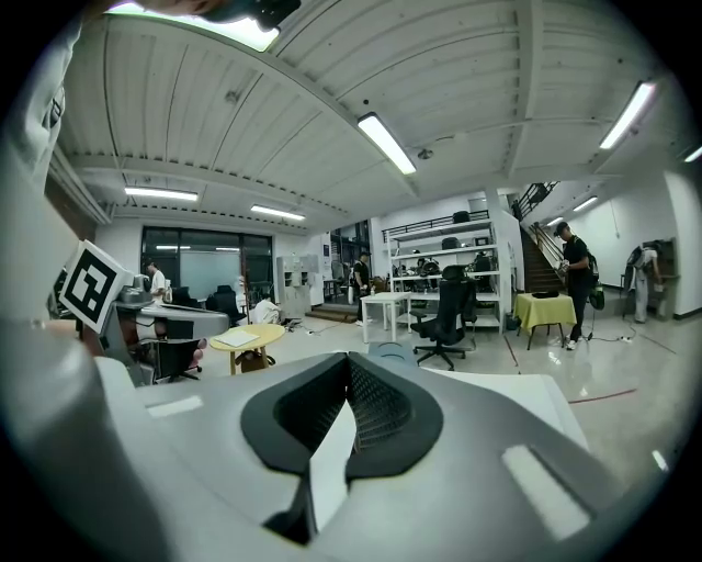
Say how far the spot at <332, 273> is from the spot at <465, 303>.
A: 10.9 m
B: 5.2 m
B: 5.2 m
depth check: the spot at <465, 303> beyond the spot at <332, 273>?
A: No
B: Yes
A: No
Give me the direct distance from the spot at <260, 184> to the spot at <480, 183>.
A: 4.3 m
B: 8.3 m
A: 4.3 m
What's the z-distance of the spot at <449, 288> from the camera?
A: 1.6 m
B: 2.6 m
A: 1.6 m
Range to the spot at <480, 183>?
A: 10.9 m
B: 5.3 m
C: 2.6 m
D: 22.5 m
C: 2.6 m
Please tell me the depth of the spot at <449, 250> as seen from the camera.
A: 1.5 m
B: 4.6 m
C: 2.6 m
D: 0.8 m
C: 2.6 m
